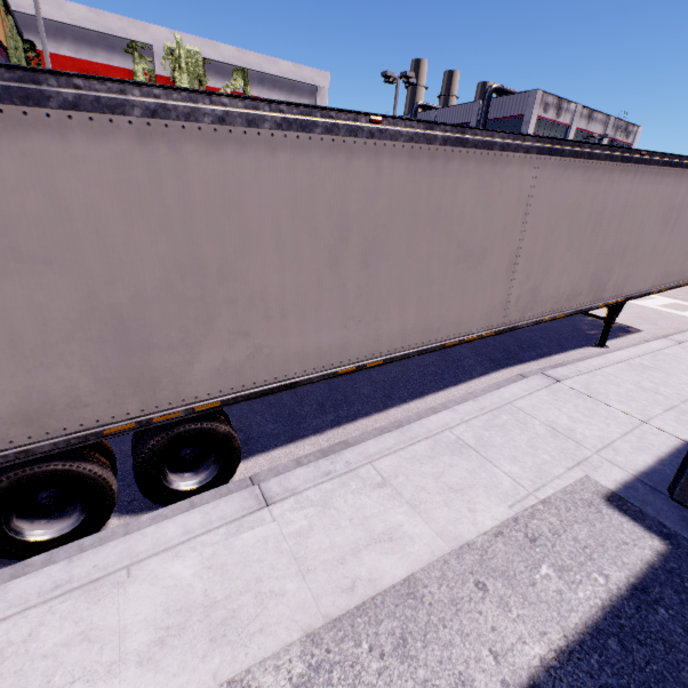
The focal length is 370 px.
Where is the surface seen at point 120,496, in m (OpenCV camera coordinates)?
(-2.55, 1.74, 4.23)

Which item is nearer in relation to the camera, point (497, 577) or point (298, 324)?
point (497, 577)

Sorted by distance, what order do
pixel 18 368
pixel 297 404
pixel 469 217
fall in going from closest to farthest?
pixel 18 368, pixel 469 217, pixel 297 404

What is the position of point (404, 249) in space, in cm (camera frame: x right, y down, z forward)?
(72, -113, 436)

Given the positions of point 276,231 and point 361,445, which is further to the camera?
point 361,445

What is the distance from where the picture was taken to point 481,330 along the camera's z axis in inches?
224

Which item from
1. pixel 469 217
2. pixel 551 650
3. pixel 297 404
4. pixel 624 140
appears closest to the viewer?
pixel 551 650

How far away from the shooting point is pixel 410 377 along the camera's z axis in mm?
6685

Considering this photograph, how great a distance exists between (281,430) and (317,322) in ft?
6.53

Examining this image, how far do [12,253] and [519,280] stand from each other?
599 cm

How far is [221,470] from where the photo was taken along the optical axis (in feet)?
13.8

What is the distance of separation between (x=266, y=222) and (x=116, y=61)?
27269mm

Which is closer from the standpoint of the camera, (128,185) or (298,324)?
(128,185)

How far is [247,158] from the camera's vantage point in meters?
3.16

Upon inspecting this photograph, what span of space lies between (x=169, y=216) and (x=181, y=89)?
94 cm

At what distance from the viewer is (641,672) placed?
2390 mm

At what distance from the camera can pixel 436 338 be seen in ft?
17.2

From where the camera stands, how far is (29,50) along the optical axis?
600 inches

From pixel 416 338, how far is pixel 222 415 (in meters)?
2.69

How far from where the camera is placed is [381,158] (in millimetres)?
3781

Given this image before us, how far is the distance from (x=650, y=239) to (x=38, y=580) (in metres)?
10.7

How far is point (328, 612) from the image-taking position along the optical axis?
8.87 feet

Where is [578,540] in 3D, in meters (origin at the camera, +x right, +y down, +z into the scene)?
(2.15, 1.79, 3.32)
